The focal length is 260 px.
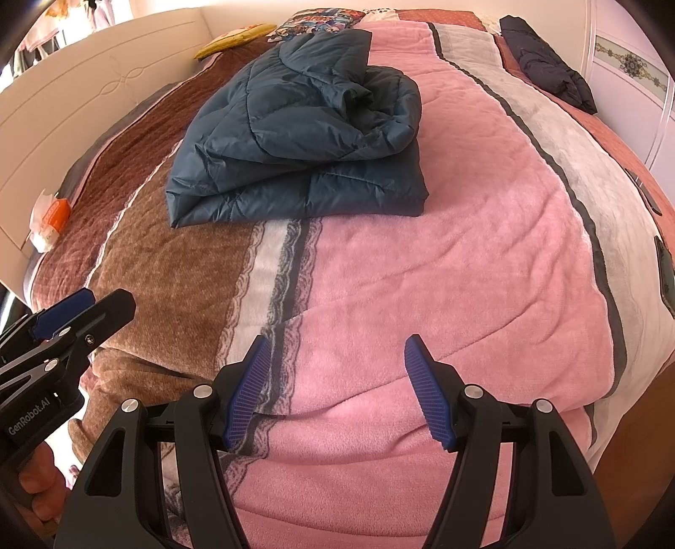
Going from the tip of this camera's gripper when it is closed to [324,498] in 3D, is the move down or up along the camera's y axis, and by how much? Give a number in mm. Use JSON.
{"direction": "down", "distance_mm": 105}

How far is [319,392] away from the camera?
0.635 ft

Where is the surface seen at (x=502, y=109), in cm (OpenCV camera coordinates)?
(37.0, -37.3, 39.7)

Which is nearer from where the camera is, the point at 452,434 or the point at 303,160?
the point at 452,434

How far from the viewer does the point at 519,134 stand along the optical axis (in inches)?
13.21

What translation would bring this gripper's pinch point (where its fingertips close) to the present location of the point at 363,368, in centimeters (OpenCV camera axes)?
(2.2, 3.2, 6.6)

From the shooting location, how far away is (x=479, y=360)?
18.0cm

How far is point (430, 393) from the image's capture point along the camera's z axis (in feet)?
0.277

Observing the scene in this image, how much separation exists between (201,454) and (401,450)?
0.551ft

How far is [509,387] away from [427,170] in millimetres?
253

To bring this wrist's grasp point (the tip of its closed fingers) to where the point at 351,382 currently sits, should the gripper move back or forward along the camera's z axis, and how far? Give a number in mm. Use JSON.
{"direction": "forward", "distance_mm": 63}

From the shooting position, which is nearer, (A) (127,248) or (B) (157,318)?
(B) (157,318)

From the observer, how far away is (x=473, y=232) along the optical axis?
23.9 centimetres

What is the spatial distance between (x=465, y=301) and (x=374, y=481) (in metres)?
0.162

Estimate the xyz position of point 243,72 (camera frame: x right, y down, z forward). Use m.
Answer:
(-0.122, -0.276, 0.255)

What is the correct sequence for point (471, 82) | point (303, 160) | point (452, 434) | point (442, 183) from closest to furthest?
point (452, 434)
point (303, 160)
point (442, 183)
point (471, 82)

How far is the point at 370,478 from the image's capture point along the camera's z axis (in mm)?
139

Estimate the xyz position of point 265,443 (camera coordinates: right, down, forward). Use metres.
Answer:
(-0.055, 0.133, 0.179)

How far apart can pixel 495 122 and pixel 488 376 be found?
1.481ft

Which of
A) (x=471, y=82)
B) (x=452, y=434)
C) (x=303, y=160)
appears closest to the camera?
(x=452, y=434)

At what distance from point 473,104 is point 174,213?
563mm

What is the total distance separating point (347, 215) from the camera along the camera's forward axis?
10.35 inches

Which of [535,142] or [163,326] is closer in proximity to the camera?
[163,326]

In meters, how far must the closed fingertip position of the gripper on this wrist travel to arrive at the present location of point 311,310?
0.098

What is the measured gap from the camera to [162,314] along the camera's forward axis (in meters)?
0.228

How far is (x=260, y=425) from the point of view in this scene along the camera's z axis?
188 millimetres

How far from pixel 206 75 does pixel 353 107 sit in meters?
1.014
